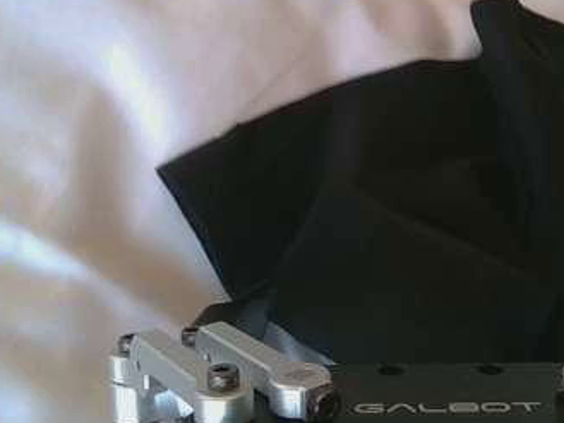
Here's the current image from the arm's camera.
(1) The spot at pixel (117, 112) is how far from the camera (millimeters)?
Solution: The spot at pixel (117, 112) appears at a camera distance of 219 mm.
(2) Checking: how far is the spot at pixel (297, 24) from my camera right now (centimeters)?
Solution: The depth of the spot at pixel (297, 24) is 26.2 cm.
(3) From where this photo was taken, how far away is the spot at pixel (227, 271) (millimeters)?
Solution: Looking through the camera, the spot at pixel (227, 271) is about 209 mm away.
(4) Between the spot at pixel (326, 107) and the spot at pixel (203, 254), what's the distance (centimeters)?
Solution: The distance separating the spot at pixel (326, 107) and the spot at pixel (203, 254) is roughly 7.6 cm.
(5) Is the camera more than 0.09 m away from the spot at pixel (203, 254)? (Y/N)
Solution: Y
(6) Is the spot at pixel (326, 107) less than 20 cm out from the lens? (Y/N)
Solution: N
